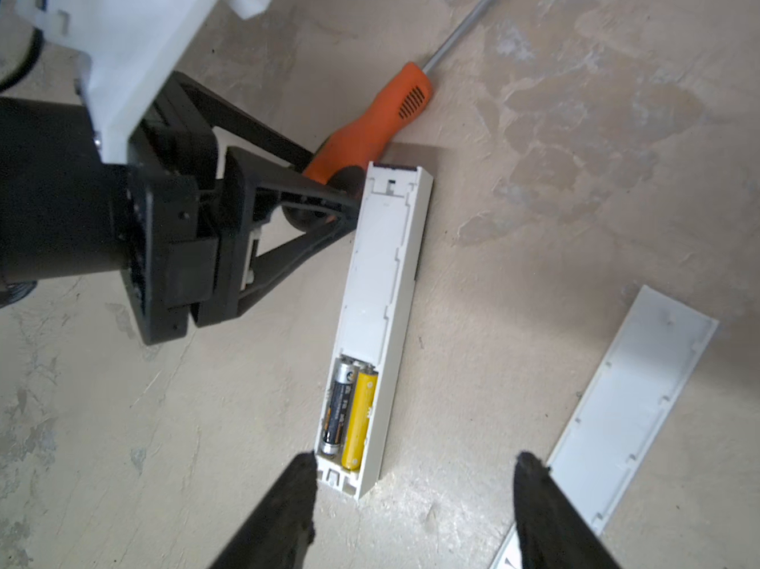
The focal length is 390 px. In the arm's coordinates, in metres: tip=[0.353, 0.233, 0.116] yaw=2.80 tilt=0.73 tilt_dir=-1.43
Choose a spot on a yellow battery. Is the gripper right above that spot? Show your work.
Yellow battery: pixel (359, 419)
Going straight down, the gripper lands at: (488, 407)
Gap right in the image ≈ -0.057 m
Gap up in the image ≈ -0.005 m
Image right, in the arm's axes = (cos(yaw), sin(yaw)) = (cos(2.80), sin(2.80)) = (-0.942, 0.335)
Image up, in the arm's axes = (-sin(yaw), cos(yaw)) = (-0.335, -0.942)
Move = gap right · image right + gap up · image up = -0.057 · (-0.942, 0.335) + (-0.005) · (-0.335, -0.942) = (0.055, -0.014) m
Goal = tip + move = (0.353, 0.233) + (0.055, -0.014) = (0.408, 0.219) m
Length of the move = √(0.055² + (-0.014)²) = 0.057 m
Lined up (within 0.02 m)? 0.057 ≥ 0.02, so no
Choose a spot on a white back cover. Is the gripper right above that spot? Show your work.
White back cover: pixel (632, 416)
Going straight down, the gripper lands at: (488, 407)
Gap right in the image ≈ 0.060 m
Gap up in the image ≈ 0.000 m
Image right, in the arm's axes = (cos(yaw), sin(yaw)) = (cos(2.80), sin(2.80)) = (-0.942, 0.335)
Image up, in the arm's axes = (-sin(yaw), cos(yaw)) = (-0.335, -0.942)
Move = gap right · image right + gap up · image up = 0.060 · (-0.942, 0.335) + 0.000 · (-0.335, -0.942) = (-0.057, 0.020) m
Goal = tip + move = (0.353, 0.233) + (-0.057, 0.020) = (0.296, 0.253) m
Length of the move = √((-0.057)² + 0.020²) = 0.060 m
Lined up (within 0.02 m)? 0.060 ≥ 0.02, so no
